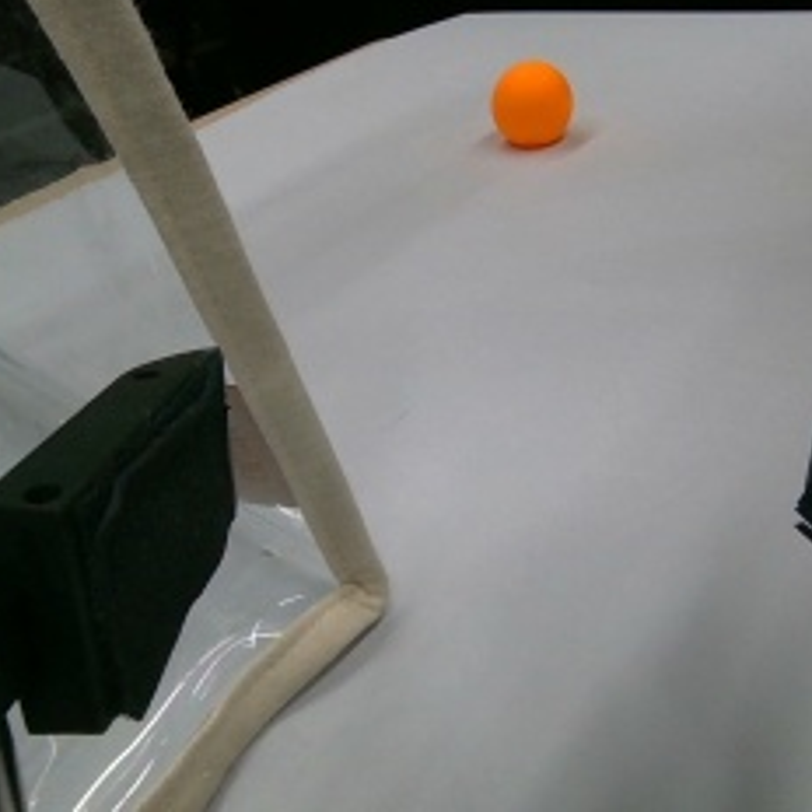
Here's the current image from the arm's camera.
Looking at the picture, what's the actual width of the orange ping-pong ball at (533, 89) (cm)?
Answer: Best guess: 3.9 cm.
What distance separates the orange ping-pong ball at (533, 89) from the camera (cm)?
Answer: Close to 35.9 cm.
